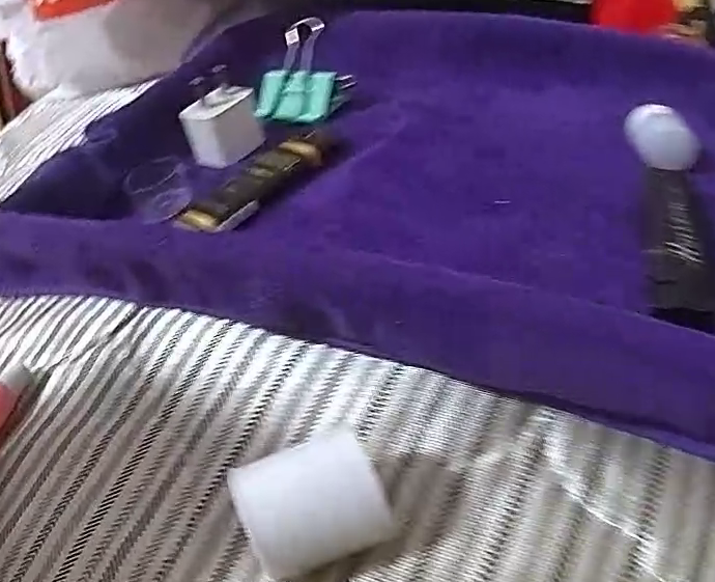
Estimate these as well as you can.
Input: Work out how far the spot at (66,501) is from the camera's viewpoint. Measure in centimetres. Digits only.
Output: 17.6
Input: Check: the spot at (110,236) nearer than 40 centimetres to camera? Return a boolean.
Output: true
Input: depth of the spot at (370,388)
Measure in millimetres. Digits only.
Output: 183
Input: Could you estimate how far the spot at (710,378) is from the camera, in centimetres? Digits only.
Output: 12.7
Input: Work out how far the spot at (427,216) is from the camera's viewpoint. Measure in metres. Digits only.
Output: 0.234
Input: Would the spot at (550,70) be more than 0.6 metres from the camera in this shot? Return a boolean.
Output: false
